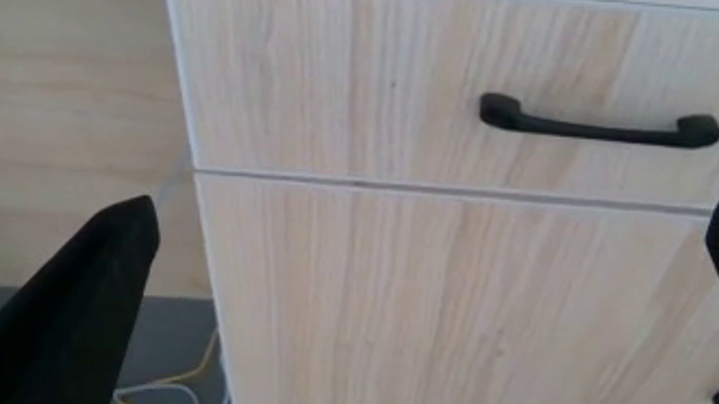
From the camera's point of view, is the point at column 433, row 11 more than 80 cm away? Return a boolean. false
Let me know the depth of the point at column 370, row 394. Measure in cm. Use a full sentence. From where the picture was taken, the point at column 370, row 394 is about 61.2 cm away.
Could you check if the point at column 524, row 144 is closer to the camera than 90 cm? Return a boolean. true
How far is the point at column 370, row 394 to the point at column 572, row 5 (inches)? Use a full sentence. Measured point to point, the point at column 370, row 394 and the point at column 572, row 5 are 15.0 in apart.
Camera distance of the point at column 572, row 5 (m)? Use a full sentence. The range from the camera to the point at column 572, row 5 is 0.343 m.
